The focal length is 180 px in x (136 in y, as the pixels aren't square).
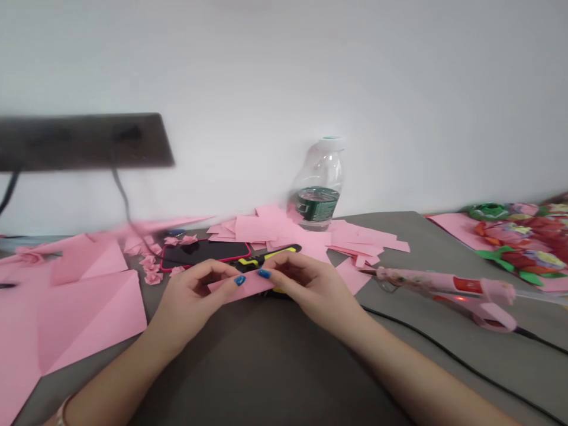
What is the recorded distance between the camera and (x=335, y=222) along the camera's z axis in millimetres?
428

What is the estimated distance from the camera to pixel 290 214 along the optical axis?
1.175 ft

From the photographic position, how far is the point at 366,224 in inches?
17.18

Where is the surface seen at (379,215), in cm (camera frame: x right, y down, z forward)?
(19.8, 0.9, 47.9)

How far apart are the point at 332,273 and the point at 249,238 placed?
0.167 metres

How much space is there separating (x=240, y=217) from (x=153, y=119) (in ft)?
0.785

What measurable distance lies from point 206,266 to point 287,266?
4.21 inches

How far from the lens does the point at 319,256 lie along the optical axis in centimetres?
33.5

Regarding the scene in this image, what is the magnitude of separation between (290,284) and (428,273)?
16.3 cm

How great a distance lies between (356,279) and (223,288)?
0.660ft

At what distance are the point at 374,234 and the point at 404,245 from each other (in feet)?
0.152

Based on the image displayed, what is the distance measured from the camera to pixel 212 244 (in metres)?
0.327

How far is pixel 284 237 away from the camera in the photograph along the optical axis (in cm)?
33.9

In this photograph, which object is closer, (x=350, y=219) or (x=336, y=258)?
(x=336, y=258)

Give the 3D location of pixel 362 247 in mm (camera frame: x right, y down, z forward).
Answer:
(121, 76, 347)

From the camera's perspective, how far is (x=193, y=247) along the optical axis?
0.321 meters

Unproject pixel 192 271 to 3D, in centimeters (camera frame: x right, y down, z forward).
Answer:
(-9.8, 8.6, 18.3)

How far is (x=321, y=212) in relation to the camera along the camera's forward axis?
0.323 meters

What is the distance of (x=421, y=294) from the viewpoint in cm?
30.9
